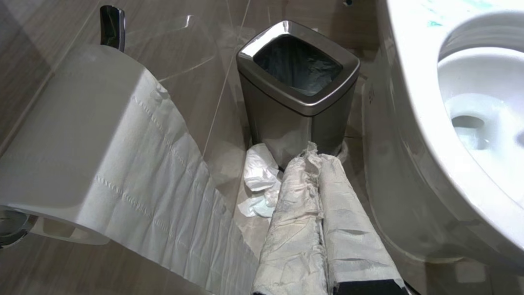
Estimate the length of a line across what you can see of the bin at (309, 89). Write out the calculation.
True span: about 23.9 cm
Endpoints: (245, 102), (356, 80)
Apparent span = sqrt((356 - 245)^2 + (102 - 80)^2) = 113 px
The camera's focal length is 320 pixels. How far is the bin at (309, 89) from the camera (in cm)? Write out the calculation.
Distance from the camera = focal length * true span / apparent span = 320 * 23.9 / 113 = 67.7 cm
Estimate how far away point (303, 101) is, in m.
0.583
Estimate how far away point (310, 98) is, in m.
0.589
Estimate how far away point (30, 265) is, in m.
0.230
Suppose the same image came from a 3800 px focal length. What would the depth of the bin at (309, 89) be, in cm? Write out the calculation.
Distance from the camera = focal length * true span / apparent span = 3800 * 23.9 / 113 = 803.7 cm
